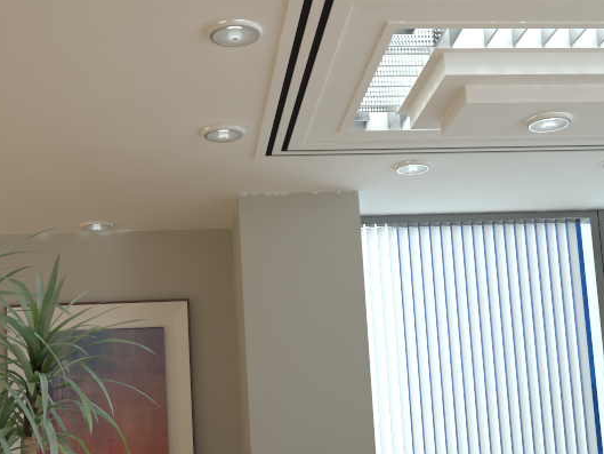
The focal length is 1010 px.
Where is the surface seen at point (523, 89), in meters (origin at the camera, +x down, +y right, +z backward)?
(-0.63, 1.02, -4.71)

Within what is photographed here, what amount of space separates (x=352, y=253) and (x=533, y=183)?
1.31m

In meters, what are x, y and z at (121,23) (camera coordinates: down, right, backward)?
(-0.80, -0.72, -4.11)

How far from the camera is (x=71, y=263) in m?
7.30

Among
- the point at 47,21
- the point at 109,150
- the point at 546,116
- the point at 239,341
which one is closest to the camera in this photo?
the point at 47,21

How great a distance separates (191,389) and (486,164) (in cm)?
262

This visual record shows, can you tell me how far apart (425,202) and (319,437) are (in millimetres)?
1862

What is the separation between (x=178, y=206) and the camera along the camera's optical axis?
682 centimetres

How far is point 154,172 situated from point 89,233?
1527 mm

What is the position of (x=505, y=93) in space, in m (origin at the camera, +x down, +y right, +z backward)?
(-0.61, 0.94, -4.70)

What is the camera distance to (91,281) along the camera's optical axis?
7.28 metres

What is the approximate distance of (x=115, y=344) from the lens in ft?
23.5

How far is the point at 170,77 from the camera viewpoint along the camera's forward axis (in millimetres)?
4664

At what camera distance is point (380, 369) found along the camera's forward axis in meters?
7.20

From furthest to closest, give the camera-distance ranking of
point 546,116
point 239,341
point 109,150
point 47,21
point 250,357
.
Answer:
1. point 239,341
2. point 250,357
3. point 109,150
4. point 546,116
5. point 47,21

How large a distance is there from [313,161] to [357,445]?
5.92 feet

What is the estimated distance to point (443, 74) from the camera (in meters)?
4.58

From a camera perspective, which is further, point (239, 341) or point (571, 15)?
point (239, 341)

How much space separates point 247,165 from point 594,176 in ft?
7.71

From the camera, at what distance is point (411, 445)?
7.10 m

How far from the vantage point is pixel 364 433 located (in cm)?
631

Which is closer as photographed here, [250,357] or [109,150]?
[109,150]

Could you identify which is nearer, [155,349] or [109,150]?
[109,150]
